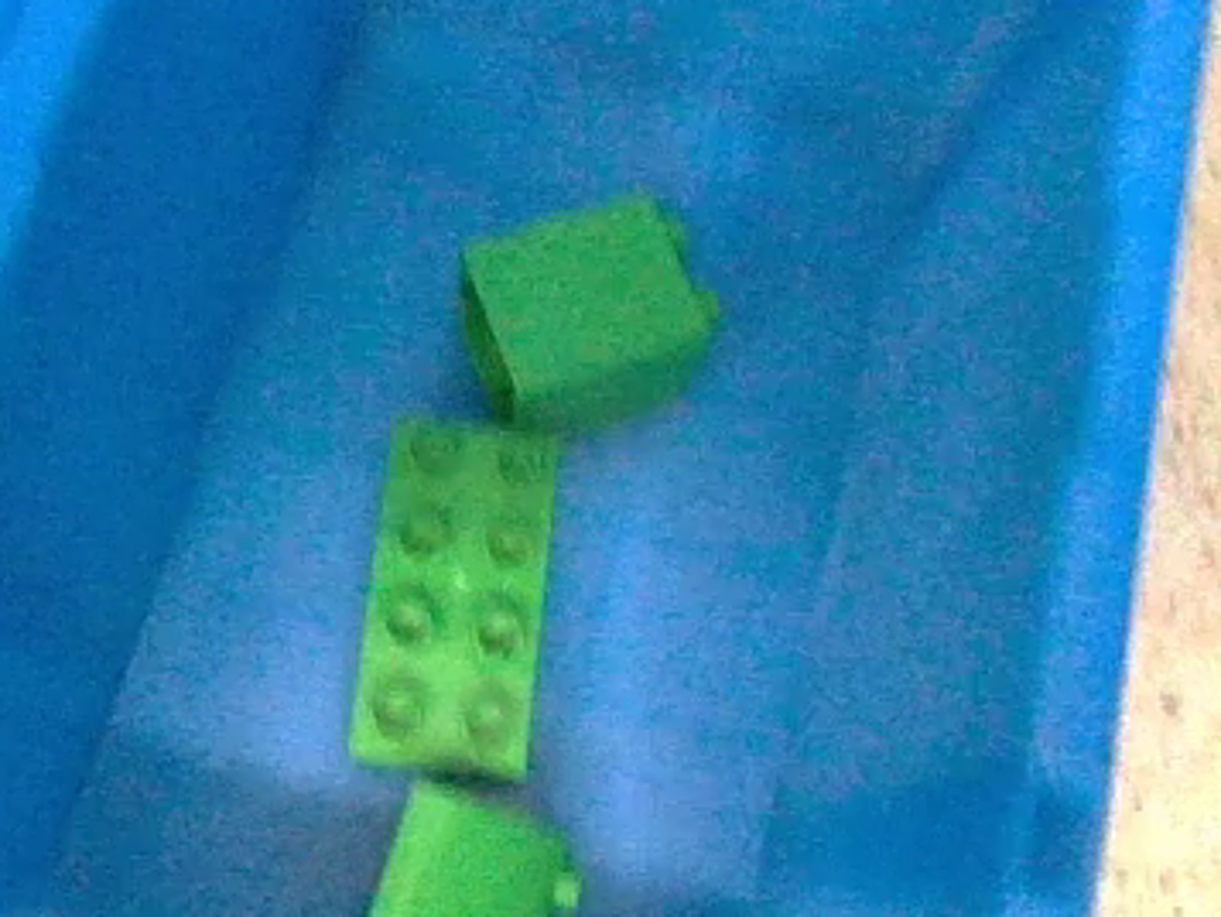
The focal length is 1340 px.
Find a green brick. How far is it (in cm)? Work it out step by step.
Pixel: (466, 511)
Endpoints: (436, 767), (474, 424)
Apparent span = sqrt((474 - 436)^2 + (767 - 424)^2) = 345 px
Real span ≈ 6.3 cm
Distance from the camera = focal length * real span / apparent span = 1340 * 6.3 / 345 = 24.5 cm
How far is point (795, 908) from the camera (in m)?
0.222
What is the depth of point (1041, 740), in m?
0.150
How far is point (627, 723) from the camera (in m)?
0.257
